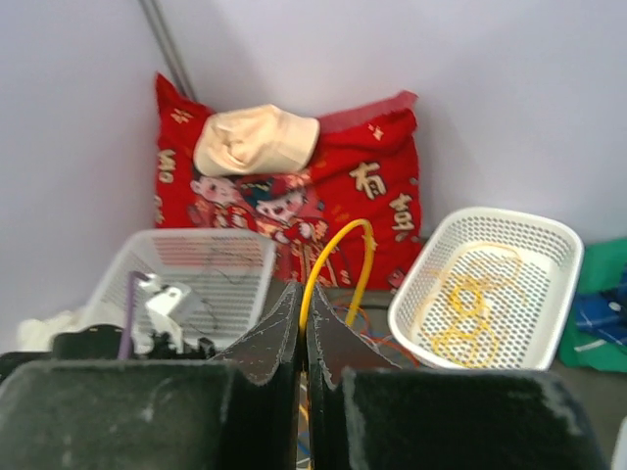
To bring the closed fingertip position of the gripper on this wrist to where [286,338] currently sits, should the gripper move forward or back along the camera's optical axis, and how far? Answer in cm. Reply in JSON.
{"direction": "back", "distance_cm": 5.8}

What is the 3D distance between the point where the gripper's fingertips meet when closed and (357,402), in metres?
0.117

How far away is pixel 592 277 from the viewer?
0.634 meters

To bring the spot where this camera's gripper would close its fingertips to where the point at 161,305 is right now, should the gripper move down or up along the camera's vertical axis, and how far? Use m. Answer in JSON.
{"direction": "down", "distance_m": 0.054}

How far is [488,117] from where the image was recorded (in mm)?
641

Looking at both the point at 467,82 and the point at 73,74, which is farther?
the point at 73,74

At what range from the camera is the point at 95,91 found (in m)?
0.757

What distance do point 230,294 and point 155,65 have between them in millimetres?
542

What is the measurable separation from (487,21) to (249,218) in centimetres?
51.9

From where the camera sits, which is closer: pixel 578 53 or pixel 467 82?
pixel 578 53

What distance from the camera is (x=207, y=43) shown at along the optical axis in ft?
2.693

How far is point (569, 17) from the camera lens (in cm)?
49.4

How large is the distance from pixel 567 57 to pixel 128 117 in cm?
81.8

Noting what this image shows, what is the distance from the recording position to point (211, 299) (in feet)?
2.712

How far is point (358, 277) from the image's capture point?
0.763 m

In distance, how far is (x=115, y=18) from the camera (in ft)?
2.461

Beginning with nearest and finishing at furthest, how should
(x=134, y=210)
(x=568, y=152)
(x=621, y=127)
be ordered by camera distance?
1. (x=621, y=127)
2. (x=568, y=152)
3. (x=134, y=210)

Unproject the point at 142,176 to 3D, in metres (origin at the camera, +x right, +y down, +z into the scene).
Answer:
(-0.407, -0.147, 0.910)

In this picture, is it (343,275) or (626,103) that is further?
(343,275)

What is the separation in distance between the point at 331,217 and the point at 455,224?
10.37 inches

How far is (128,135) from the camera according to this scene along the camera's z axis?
84.7 cm

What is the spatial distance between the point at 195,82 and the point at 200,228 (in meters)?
0.367

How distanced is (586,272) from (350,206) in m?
0.420

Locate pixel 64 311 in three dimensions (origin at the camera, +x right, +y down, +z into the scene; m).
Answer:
(-0.519, 0.153, 0.791)

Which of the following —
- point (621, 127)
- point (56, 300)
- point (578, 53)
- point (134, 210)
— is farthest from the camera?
point (134, 210)

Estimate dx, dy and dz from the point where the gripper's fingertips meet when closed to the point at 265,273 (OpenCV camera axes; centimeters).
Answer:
(-8.6, 4.7, 57.7)

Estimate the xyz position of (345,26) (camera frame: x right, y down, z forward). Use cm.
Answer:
(5.5, -36.1, 65.1)
